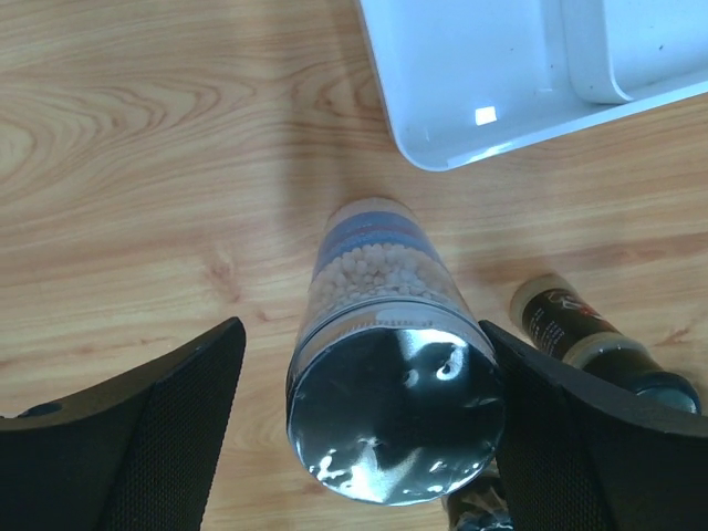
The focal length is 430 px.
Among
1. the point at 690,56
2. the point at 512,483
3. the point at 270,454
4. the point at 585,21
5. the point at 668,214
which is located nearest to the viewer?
the point at 512,483

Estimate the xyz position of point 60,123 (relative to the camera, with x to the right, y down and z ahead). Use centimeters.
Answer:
(-15.5, -7.5, 22.0)

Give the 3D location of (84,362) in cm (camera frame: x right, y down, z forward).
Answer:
(-17.5, 5.9, 27.0)

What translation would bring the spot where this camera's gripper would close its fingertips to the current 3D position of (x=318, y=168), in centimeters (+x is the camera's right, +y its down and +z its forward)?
(-2.2, -7.4, 8.2)

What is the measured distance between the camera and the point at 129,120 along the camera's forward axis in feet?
0.721

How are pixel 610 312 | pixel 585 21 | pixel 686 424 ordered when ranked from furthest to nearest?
pixel 610 312, pixel 585 21, pixel 686 424

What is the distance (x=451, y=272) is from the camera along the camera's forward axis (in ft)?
0.831

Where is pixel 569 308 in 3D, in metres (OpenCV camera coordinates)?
(0.107, 0.020, 0.221)

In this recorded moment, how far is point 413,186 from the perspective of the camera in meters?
0.235

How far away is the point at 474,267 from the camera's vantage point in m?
0.252

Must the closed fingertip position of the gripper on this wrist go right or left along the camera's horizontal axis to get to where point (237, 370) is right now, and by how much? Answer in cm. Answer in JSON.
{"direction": "left", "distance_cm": 3.8}

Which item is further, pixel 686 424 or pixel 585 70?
pixel 585 70

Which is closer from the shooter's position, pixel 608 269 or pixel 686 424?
pixel 686 424

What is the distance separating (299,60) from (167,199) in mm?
102

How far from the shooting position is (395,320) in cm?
10.0

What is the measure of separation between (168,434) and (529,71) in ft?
0.718

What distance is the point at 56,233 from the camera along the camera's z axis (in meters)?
0.240

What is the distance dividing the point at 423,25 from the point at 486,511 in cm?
22.4

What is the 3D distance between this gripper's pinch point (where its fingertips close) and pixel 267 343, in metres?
0.135

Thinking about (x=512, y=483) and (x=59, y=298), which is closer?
(x=512, y=483)

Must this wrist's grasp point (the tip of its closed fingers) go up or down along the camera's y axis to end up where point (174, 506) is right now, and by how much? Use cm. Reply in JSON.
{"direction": "down", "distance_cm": 2.9}

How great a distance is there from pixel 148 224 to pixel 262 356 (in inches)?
4.07

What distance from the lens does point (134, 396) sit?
0.080 meters

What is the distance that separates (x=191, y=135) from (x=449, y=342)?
18.6cm

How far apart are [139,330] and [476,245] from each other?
209mm

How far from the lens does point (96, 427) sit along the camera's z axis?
0.210ft

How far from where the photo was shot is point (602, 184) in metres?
0.236
